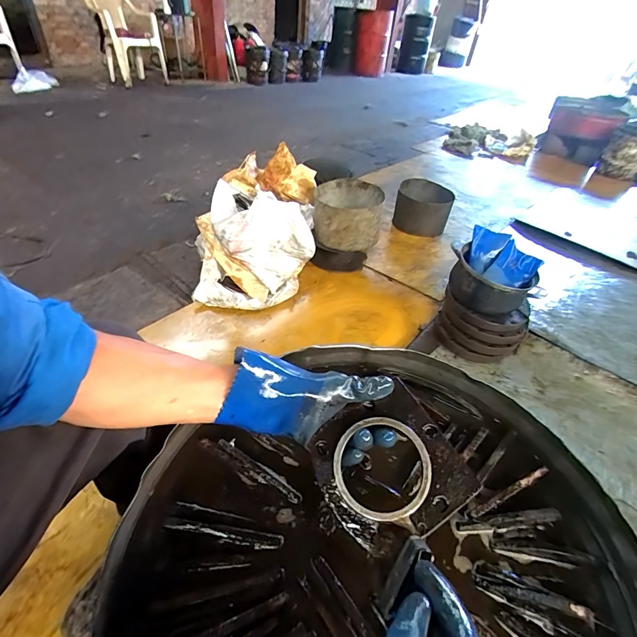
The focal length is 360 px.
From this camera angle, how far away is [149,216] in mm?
1767

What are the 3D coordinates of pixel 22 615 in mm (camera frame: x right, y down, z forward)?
(-532, 534, 648)

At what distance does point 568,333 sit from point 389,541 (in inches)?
47.84

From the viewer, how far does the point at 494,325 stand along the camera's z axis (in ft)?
3.48

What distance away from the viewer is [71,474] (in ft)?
1.34

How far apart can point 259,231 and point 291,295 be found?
0.27 m

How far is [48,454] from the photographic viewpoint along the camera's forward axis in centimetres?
40.1

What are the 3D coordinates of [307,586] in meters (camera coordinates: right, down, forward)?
(-0.012, 0.293, 0.393)

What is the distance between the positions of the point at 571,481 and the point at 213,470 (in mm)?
485

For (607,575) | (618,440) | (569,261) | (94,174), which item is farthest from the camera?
(94,174)

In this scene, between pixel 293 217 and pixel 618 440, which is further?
pixel 293 217

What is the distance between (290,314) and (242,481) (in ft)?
3.02

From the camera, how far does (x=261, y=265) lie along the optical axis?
1.35 m

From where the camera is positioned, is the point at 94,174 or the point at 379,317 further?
the point at 94,174

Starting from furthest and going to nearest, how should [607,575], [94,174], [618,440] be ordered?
[94,174]
[618,440]
[607,575]

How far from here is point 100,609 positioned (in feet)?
1.15

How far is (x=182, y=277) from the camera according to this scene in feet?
4.68

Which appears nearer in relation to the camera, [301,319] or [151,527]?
[151,527]

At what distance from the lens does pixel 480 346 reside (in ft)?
3.66

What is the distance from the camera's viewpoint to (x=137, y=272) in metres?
1.44

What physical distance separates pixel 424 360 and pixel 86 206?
74.50 inches

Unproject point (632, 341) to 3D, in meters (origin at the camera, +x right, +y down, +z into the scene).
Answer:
(1.104, 0.082, 1.268)

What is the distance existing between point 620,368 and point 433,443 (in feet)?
3.66
